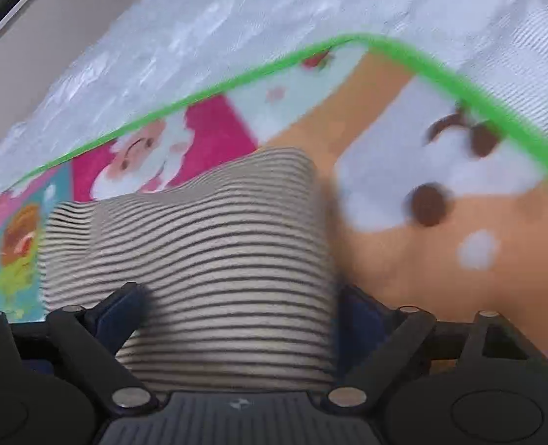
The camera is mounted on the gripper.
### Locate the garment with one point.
(215, 244)

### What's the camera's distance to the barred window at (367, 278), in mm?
Barred window not found.

